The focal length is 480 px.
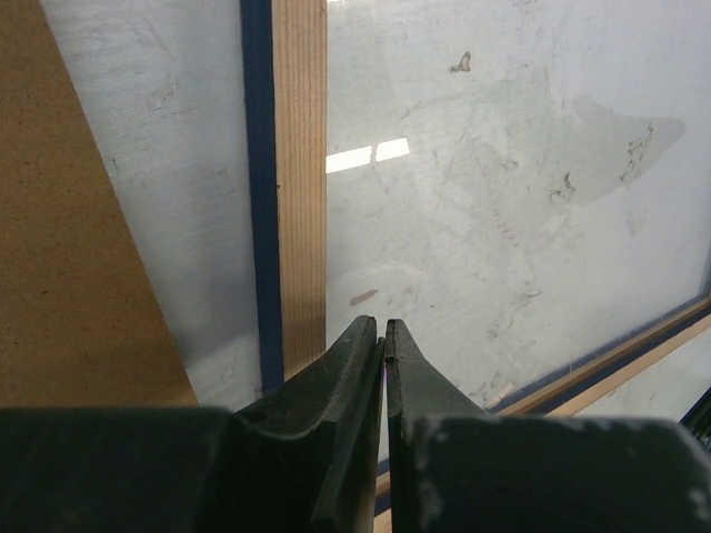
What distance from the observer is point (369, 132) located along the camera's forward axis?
0.522 feet

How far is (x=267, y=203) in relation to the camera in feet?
0.465

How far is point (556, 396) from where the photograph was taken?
0.928 ft

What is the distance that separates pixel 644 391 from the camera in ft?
1.313

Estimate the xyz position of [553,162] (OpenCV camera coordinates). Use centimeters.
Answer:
(9.4, -4.9, 22.0)

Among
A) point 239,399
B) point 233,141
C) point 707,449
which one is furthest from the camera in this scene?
point 707,449

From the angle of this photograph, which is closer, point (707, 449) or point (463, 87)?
point (463, 87)

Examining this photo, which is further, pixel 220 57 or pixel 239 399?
pixel 239 399

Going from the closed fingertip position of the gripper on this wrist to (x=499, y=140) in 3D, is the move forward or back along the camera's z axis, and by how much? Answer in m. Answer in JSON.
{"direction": "forward", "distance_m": 0.046}

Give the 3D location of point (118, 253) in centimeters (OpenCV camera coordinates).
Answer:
(-5.9, -0.3, 12.6)

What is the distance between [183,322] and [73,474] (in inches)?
4.59

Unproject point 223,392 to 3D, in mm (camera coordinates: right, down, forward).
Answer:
(-42, 41, 160)

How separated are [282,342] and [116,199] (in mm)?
65

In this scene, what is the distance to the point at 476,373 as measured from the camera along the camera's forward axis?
239mm

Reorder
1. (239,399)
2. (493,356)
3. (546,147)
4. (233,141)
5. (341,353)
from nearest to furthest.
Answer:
(341,353), (233,141), (239,399), (546,147), (493,356)

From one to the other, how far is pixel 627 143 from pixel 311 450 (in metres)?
0.266

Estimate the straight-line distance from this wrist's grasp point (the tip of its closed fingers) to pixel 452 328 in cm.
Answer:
7.7

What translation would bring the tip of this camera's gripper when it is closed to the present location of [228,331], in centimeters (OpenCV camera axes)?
(-4.8, 0.2, 0.5)

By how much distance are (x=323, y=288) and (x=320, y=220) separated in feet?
0.077

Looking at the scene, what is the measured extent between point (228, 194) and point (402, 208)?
65 mm

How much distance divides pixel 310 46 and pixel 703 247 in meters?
0.389

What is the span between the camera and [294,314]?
0.514ft

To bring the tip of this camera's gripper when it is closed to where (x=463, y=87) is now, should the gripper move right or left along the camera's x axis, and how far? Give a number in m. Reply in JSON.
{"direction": "right", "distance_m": 0.032}

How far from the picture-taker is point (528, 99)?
0.196 m

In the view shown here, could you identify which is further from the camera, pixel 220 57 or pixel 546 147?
pixel 546 147

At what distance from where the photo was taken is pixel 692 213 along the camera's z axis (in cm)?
33.7

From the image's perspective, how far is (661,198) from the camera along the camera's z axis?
0.298 m
